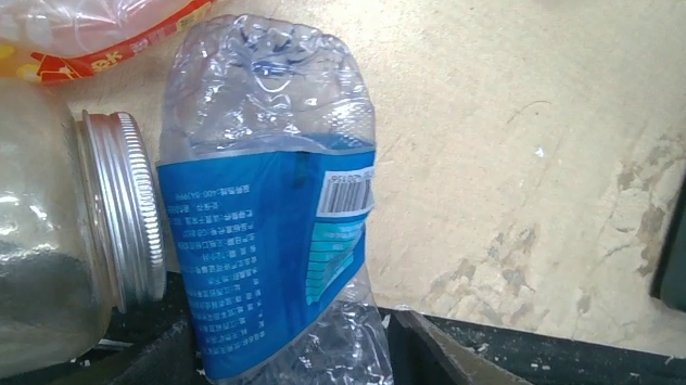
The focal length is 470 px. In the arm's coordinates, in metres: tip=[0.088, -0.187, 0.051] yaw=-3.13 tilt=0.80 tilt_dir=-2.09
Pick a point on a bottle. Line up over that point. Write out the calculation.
Bottle: at (8, 228)
Where the gripper would land: (299, 319)
Offset right in the picture ≈ -0.074 m
Offset up in the picture ≈ 0.035 m
Picture right, in the arm's axes = (cos(yaw), sin(yaw)) = (cos(-3.13), sin(-3.13)) = (-1.000, -0.012)
Picture up, in the arm's axes = (-sin(yaw), cos(yaw)) = (0.012, -1.000)
Move = offset right · picture right + offset up · picture up = -0.074 · (-1.000, -0.012) + 0.035 · (0.012, -1.000) = (0.074, -0.034) m
Target = tip + move = (0.088, -0.187) + (0.074, -0.034) = (0.162, -0.221) m
Distance to move = √(0.074² + (-0.034)²) = 0.081 m
Lined up before the move (within 0.02 m)? 0.081 ≥ 0.02, so no
